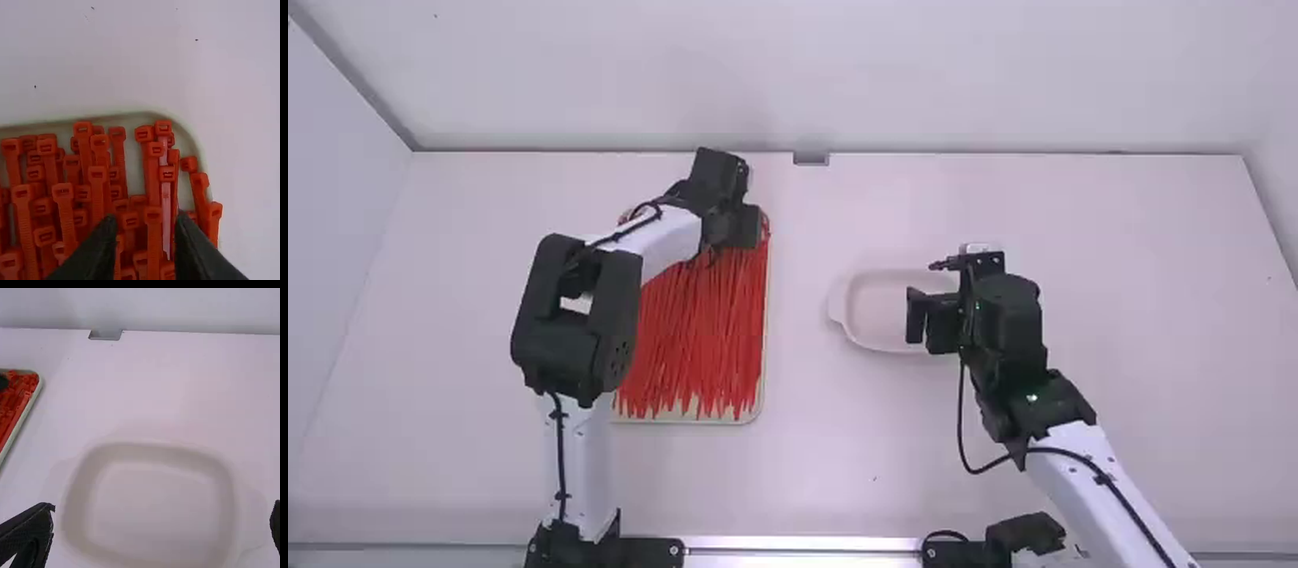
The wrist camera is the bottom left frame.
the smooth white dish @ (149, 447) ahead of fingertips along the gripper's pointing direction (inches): 7.0
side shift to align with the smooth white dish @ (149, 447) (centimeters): left 1.7
